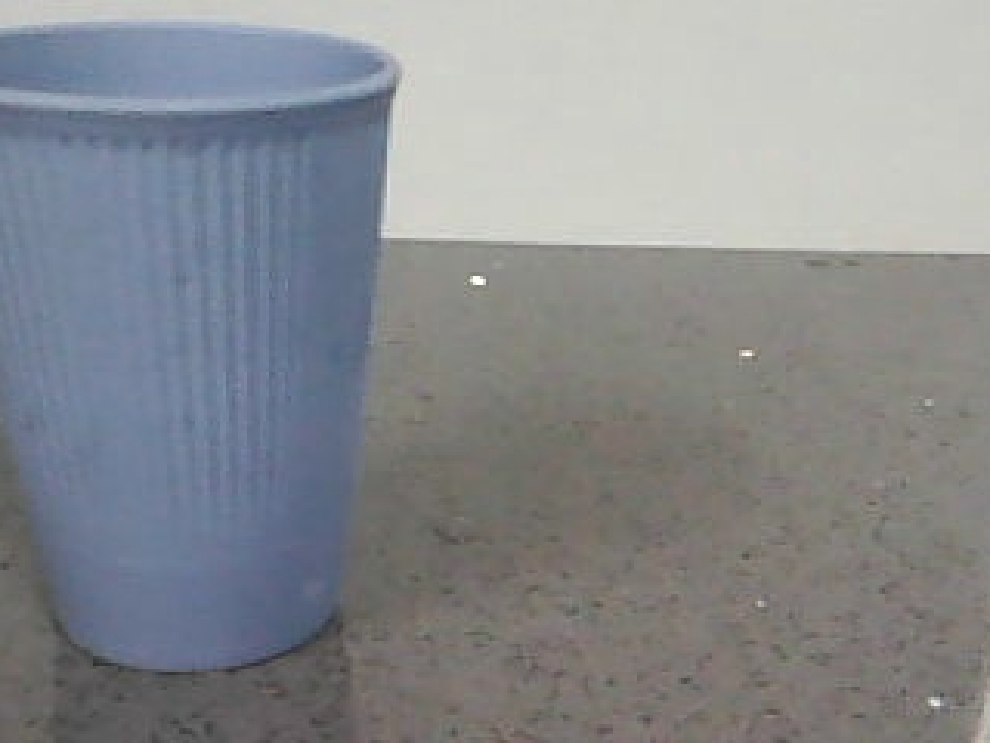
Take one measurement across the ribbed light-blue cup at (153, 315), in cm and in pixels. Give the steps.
True span ≈ 12.7 cm
Edges: (153, 23), (153, 667)
Span in the image = 667 - 23 = 644 px
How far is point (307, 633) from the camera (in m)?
0.30
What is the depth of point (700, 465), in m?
0.39
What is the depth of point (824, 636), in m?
0.31
